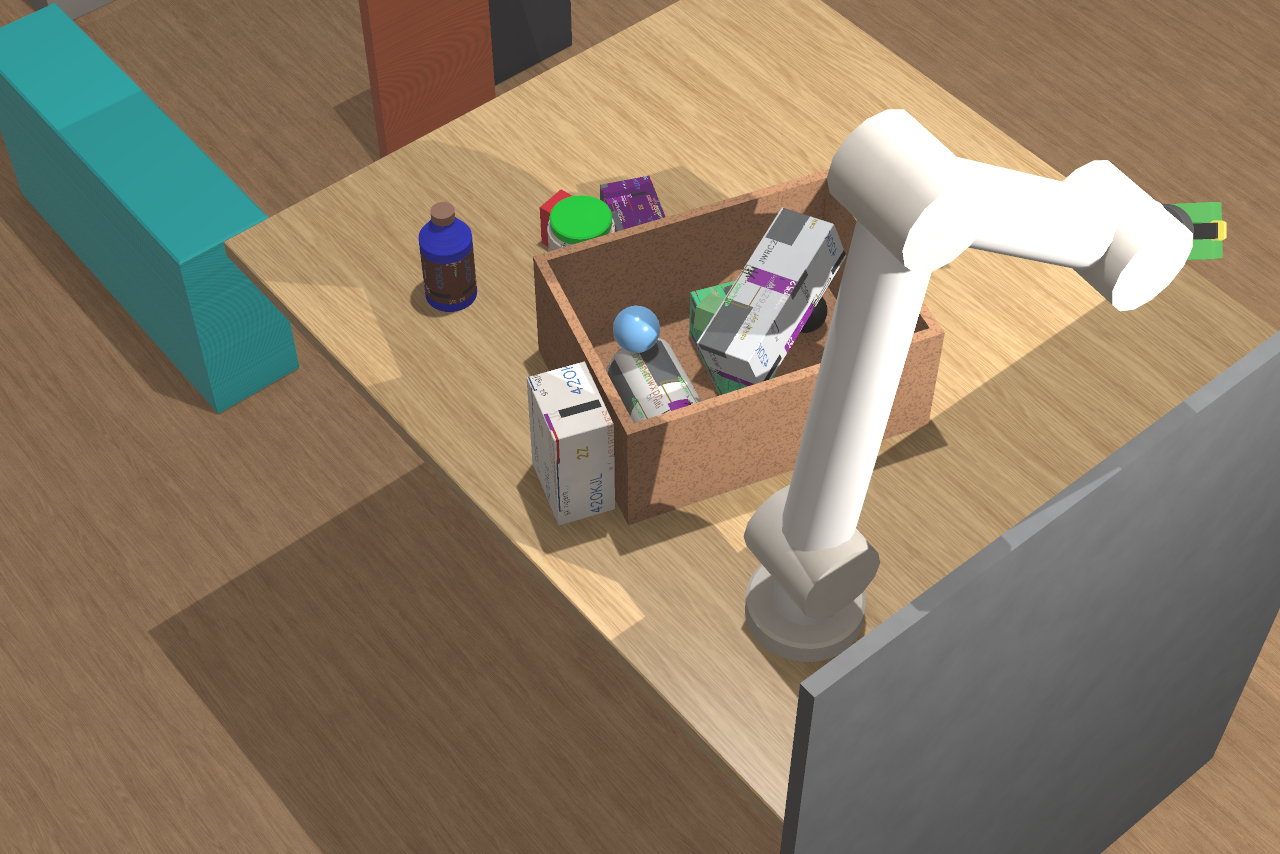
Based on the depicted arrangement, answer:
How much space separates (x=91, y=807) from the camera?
3101 mm

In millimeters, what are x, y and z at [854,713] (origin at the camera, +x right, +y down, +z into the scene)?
(210, 281, 1927)

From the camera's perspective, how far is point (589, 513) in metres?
2.33

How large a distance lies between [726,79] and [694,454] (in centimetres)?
77.3

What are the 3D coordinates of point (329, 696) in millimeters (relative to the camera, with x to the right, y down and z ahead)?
(-510, 443, 3230)

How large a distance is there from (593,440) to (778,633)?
0.30m

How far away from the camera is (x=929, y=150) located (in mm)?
1741

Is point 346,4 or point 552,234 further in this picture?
point 346,4

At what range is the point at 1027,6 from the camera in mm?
4354

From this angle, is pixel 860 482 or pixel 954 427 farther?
pixel 954 427

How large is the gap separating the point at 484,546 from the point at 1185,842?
1257 millimetres

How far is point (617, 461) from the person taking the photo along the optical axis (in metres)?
2.28

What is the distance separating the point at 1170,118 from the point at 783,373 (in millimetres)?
1982

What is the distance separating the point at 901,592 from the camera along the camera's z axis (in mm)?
2264

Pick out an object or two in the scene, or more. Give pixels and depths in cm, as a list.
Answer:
- ball [636, 329]: 233.5 cm
- box [772, 298]: 229.0 cm

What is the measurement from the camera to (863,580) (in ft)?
7.03

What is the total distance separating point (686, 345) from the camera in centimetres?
250.1

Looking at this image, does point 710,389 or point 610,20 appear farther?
point 610,20
